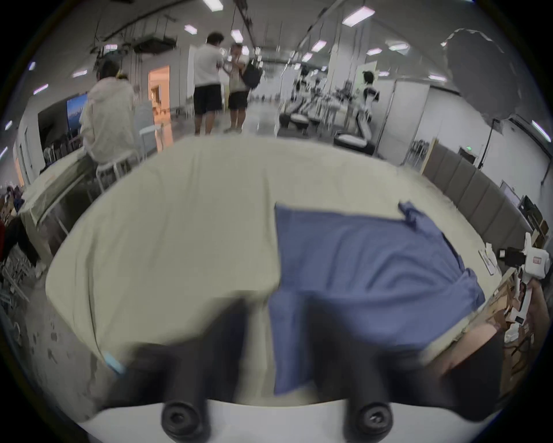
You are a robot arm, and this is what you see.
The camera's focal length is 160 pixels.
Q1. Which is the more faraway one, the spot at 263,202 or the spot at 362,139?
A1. the spot at 362,139

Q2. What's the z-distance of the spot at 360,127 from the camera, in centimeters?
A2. roughly 223.8 cm

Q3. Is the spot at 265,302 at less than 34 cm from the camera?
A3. yes

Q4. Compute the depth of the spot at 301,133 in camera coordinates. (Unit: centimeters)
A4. roughly 343.0 cm

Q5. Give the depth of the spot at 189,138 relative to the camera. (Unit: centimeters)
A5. roughly 86.9 cm

